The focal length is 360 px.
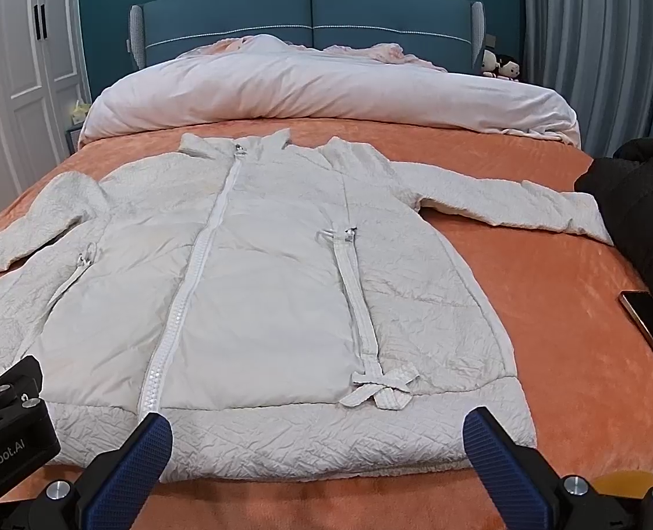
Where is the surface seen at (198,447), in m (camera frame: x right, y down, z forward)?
(-0.070, 0.098, 0.167)

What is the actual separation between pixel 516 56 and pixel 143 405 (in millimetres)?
2575

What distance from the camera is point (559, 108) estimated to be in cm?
102.3

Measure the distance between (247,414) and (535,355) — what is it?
0.797 ft

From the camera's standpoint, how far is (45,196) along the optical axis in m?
0.461

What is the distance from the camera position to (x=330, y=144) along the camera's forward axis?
22.74 inches

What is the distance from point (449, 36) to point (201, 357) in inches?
81.10

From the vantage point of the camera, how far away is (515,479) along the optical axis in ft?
0.229

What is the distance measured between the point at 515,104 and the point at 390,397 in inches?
45.98

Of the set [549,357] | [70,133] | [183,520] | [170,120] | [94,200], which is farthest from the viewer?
[70,133]

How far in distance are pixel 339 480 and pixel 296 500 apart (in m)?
0.029

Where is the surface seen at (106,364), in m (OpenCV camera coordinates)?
(-0.153, 0.065, 0.207)

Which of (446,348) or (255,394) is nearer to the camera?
(255,394)

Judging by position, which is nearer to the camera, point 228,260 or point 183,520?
point 183,520

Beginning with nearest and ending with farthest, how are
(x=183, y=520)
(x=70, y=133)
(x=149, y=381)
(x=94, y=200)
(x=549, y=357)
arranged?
(x=183, y=520) → (x=149, y=381) → (x=549, y=357) → (x=94, y=200) → (x=70, y=133)

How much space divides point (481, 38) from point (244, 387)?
2169mm

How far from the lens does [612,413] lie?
0.207 metres

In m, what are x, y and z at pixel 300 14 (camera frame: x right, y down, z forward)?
(-0.122, -1.329, 1.544)

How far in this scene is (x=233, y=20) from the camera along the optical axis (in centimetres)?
150.2

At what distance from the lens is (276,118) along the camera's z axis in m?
0.998

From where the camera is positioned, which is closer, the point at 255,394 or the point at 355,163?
the point at 255,394

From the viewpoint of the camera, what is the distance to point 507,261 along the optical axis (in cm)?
38.4

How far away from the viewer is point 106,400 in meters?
0.183
